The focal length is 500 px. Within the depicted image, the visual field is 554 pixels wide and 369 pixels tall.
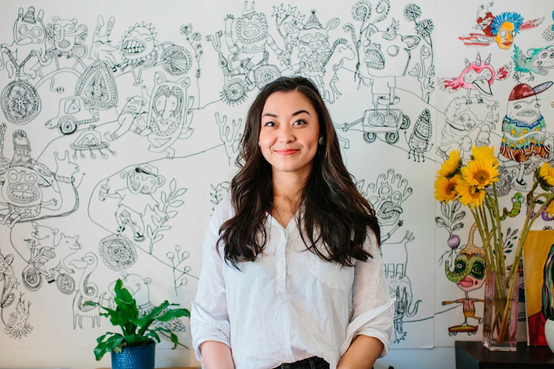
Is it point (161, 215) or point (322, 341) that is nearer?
point (322, 341)

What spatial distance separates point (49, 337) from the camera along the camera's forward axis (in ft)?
6.32

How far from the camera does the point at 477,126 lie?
6.20 ft

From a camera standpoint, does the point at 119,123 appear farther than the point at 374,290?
Yes

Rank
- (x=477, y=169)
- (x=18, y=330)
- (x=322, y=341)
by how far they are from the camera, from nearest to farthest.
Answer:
(x=322, y=341) < (x=477, y=169) < (x=18, y=330)

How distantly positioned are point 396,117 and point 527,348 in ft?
3.11

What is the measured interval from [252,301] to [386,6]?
122cm

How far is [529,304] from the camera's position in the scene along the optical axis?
1816 millimetres

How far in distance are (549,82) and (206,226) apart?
4.58 ft

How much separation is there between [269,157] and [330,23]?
2.45ft

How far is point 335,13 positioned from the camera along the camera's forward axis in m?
1.90

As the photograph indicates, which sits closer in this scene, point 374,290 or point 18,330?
point 374,290

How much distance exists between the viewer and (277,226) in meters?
1.41

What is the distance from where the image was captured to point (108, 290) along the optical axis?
1.92 m

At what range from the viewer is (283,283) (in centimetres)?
135

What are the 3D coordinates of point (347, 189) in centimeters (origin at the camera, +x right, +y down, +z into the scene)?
(20, 1, 143)

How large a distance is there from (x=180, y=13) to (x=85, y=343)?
1.30 metres

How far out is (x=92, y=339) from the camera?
75.7 inches

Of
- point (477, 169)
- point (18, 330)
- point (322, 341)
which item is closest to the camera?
point (322, 341)

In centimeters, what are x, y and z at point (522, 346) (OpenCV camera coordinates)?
(88, 58, 180)

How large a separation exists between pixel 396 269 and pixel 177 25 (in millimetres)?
1239

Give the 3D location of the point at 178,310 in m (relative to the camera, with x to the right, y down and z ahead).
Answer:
(-0.35, 0.45, 1.79)

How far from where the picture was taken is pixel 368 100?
1.89 m
